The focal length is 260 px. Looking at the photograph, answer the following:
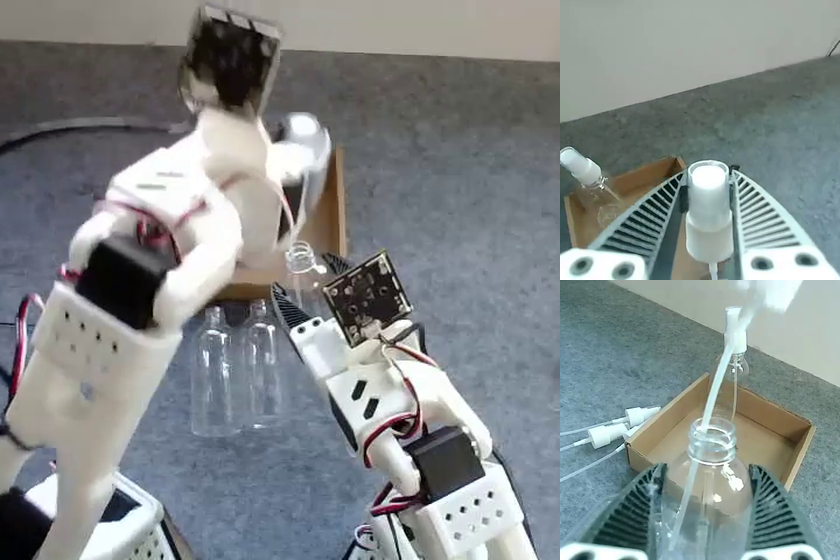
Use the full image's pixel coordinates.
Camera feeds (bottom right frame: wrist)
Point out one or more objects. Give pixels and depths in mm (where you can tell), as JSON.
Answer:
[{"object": "capped bottle", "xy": [736, 362], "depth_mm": 272}, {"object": "cardboard box", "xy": [797, 433], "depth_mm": 318}, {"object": "thin dip tube", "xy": [718, 379]}, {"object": "clear bottle", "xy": [711, 483]}]

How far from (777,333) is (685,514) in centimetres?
41.1

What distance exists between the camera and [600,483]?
270mm

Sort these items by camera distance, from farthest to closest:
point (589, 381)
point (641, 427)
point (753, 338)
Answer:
point (753, 338) > point (589, 381) > point (641, 427)

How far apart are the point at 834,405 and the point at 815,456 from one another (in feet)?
0.391

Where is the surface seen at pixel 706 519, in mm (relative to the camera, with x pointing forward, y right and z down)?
(102, 3, 38)

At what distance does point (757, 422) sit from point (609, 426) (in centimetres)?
18.3

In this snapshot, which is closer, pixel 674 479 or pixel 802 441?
pixel 674 479

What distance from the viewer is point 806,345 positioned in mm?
426

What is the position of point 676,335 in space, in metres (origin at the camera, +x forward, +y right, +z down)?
(0.477, -0.041, -0.153)

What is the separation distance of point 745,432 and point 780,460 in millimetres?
57

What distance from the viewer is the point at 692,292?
1.621ft

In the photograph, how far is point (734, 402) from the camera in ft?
1.034

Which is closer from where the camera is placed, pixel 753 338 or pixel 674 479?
pixel 674 479

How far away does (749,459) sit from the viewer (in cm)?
30.7

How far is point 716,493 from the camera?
3.99 inches

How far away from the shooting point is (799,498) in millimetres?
280

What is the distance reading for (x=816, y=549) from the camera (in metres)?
0.073
